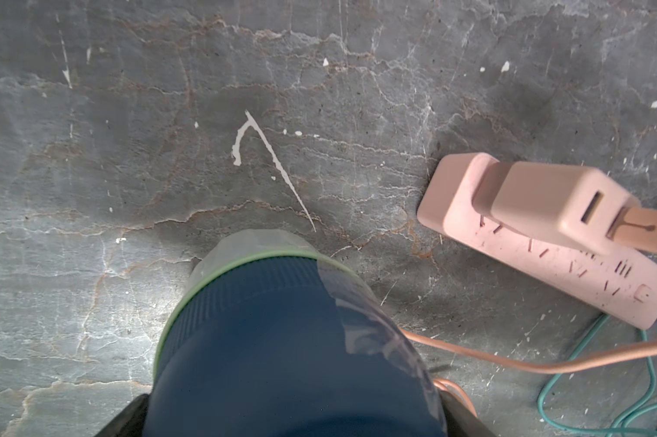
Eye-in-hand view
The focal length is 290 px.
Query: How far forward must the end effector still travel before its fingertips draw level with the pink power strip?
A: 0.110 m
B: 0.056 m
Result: A: 0.110 m
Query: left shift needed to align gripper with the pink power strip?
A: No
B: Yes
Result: A: No
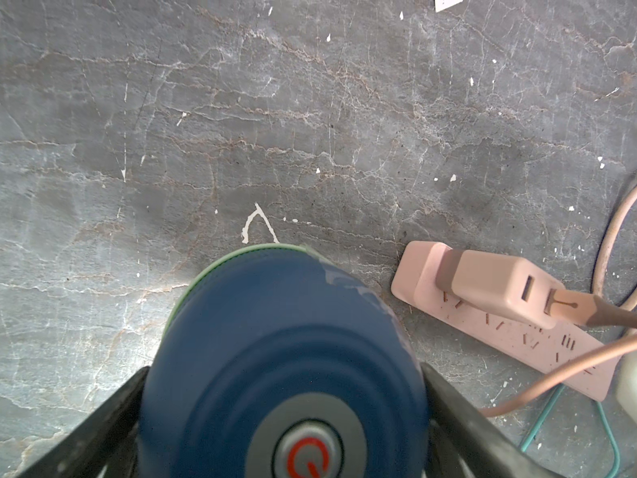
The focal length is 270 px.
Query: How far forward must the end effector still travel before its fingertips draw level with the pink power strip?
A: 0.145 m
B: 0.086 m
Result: B: 0.086 m
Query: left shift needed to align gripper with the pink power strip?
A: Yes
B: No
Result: B: No
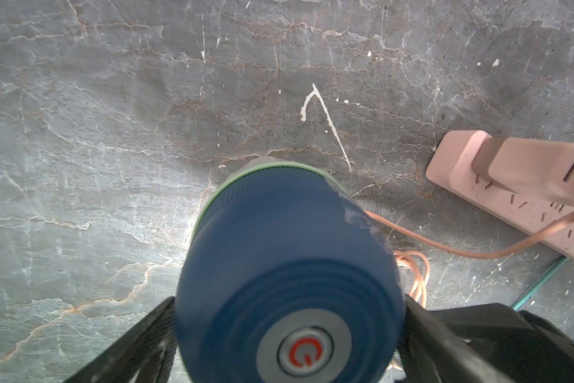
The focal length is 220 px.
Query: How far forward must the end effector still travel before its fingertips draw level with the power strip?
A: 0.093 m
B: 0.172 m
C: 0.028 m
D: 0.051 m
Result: A: 0.093 m
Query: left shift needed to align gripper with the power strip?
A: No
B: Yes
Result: A: No
